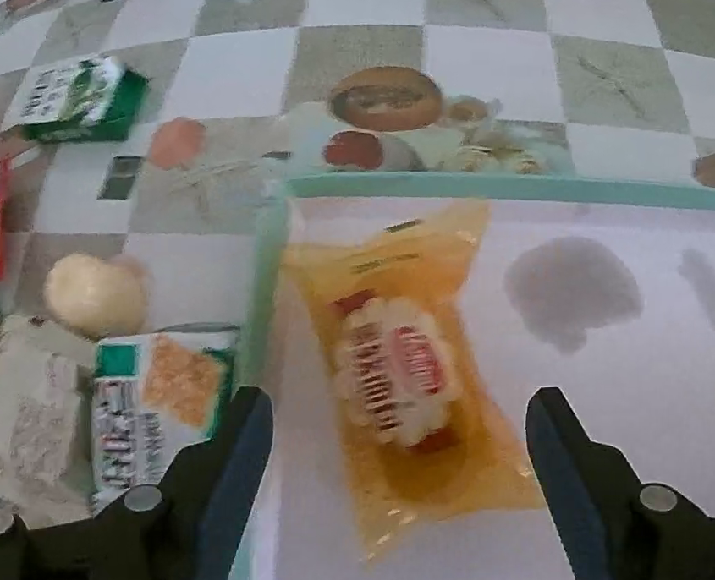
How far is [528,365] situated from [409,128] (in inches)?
4.52

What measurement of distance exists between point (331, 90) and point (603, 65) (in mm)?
137

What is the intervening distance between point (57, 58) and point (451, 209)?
0.915 ft

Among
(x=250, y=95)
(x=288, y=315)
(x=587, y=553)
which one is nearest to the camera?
(x=587, y=553)

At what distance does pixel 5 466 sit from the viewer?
0.594 feet

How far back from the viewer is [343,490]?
175 mm

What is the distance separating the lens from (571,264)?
0.627ft

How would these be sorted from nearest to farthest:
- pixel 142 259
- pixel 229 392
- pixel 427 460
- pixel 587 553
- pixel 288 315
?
pixel 587 553 → pixel 427 460 → pixel 229 392 → pixel 288 315 → pixel 142 259

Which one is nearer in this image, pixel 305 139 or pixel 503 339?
pixel 503 339

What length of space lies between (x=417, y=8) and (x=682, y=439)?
0.797 ft

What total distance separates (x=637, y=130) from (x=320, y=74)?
0.508ft

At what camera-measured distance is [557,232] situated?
19.5 centimetres

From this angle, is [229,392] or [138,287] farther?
[138,287]

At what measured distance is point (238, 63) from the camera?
0.248 metres

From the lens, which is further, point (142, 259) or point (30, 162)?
point (30, 162)

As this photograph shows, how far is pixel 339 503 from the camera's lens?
0.570 feet

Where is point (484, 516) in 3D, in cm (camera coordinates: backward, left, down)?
(-16.7, -4.3, 8.0)

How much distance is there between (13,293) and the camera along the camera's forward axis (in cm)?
22.3

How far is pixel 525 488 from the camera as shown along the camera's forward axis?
14.0 cm

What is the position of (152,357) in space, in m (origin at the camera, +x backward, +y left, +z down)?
(-0.175, 0.073, 0.024)

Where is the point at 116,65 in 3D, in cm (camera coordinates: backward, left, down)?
(-22.9, 12.6, -11.3)

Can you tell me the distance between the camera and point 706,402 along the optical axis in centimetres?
16.6

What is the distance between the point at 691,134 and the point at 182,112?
0.253m
